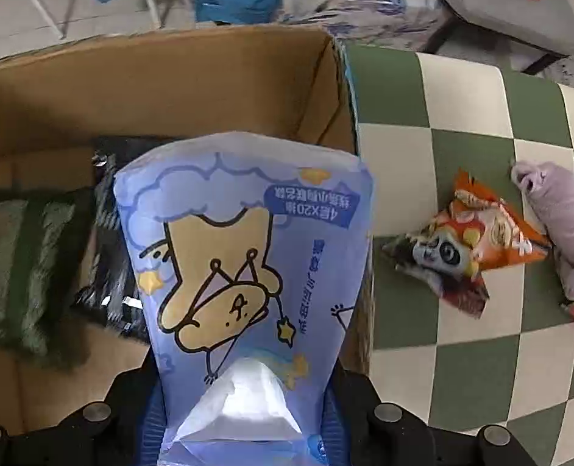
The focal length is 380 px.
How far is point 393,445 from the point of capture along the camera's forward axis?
2.59 inches

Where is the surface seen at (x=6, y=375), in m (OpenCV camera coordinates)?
(-0.200, 0.104, 0.201)

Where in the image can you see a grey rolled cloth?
(567, 233)

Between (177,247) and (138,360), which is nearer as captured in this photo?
(177,247)

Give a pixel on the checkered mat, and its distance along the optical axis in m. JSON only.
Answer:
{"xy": [457, 148], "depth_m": 0.244}

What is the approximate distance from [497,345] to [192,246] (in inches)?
9.98

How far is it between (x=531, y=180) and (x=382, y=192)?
111 mm

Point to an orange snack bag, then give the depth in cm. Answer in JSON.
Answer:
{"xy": [470, 251], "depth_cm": 19.2}

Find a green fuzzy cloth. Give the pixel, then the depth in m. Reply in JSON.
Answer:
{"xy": [31, 270], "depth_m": 0.173}

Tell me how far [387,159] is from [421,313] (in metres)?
0.103

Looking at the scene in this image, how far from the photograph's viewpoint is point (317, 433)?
89 millimetres

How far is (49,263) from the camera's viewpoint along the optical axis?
0.588 feet

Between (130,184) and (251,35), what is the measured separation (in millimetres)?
79

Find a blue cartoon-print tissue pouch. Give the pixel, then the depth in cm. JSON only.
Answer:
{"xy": [244, 270], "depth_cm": 8.3}

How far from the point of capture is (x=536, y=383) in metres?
0.243

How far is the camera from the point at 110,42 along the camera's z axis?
0.118 meters

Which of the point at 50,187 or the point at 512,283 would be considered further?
the point at 512,283

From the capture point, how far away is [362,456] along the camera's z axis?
66 millimetres

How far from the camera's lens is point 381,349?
23.3cm

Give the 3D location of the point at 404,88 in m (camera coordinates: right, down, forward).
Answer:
(0.085, -0.101, 0.242)

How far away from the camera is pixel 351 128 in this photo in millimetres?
119

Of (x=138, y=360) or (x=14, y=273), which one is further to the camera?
(x=138, y=360)
